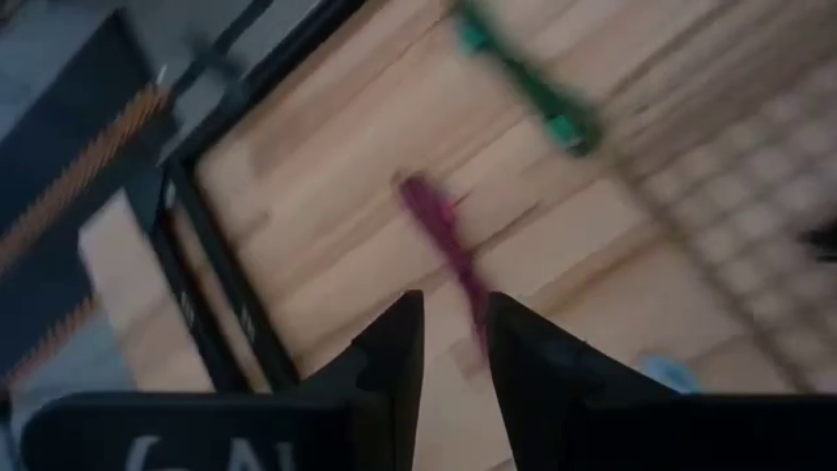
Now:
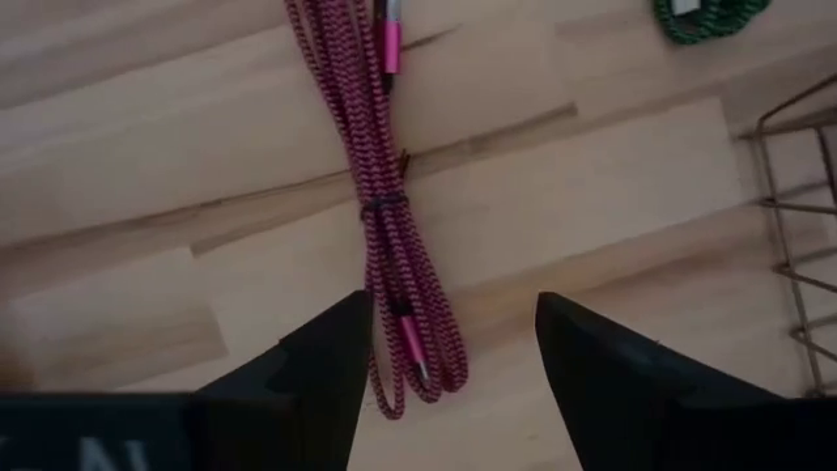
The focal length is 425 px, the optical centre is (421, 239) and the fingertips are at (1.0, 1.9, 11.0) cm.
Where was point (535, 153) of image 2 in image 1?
[529, 229]
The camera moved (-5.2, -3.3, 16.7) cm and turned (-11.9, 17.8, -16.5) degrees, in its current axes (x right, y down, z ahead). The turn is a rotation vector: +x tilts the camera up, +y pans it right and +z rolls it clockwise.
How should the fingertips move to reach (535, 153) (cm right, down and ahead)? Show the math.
Match in image 1: (529, 229)
Lens distortion: small
Corrected for the turn = (529, 229) rotated by (11.9, -17.8, 16.5) degrees = (408, 153)
Parallax in x = 408 − 535 = -127 px
Pixels from centre = 408 − 421 = -13 px
Depth = (focal length × move right − pixels from centre × move ahead) / parallax = (425 × (-5.2) − (-13) × 16.7) / (-127) = (-2210 − (-217.1)) / (-127) = -1992.9 / (-127) = 15.7 cm
Right of the camera = (x − centre x) × depth / focal length = (535 − 421) × 15.7 / 425 = 4.2 cm
Down from the camera = (y − centre y) × depth / focal length = (153 − 239) × 15.7 / 425 = -3.2 cm
Offset = (right, down, depth) − fingertips = (4.2, -3.2, 15.7) − (1.0, 1.9, 11.0) = (3.2, -5.1, 4.7) cm
Between the fingers? no
